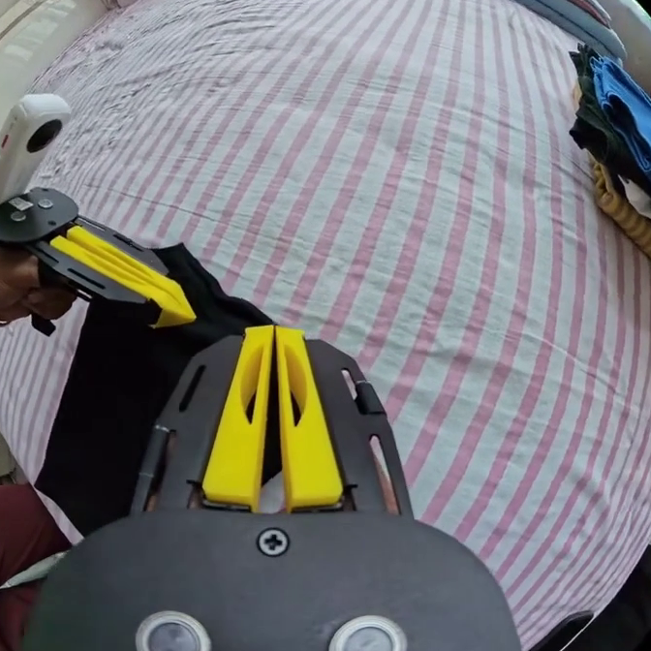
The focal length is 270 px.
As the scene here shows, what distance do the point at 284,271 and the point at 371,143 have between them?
0.183 m

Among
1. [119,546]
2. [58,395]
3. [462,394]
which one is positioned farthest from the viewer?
[58,395]

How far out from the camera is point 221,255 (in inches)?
10.44

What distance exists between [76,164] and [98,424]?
0.534 meters

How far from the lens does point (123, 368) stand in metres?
0.231

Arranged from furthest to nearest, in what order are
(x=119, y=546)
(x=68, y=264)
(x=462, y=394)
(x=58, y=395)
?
(x=58, y=395) → (x=462, y=394) → (x=68, y=264) → (x=119, y=546)

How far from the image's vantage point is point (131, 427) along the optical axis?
0.721 ft

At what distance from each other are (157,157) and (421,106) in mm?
372

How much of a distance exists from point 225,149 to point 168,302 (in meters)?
0.237

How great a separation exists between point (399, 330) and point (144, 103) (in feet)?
1.975

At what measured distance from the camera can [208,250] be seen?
267 mm

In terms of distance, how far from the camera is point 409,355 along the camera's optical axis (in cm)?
23.1

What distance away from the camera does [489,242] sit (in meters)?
0.240

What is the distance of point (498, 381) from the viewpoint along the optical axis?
217mm

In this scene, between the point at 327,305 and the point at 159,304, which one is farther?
the point at 327,305

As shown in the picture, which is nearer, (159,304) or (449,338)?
(159,304)

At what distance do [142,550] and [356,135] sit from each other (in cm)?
37.0

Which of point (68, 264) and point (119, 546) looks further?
point (68, 264)

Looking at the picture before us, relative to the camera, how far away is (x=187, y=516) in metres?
0.044

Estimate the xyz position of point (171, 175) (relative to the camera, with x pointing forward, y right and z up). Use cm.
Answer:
(29.1, -19.6, 20.4)

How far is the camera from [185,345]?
0.231 metres

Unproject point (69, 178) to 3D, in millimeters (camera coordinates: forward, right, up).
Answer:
(336, -498, 310)

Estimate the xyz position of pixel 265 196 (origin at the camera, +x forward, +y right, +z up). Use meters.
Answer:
(0.272, -0.061, 0.141)
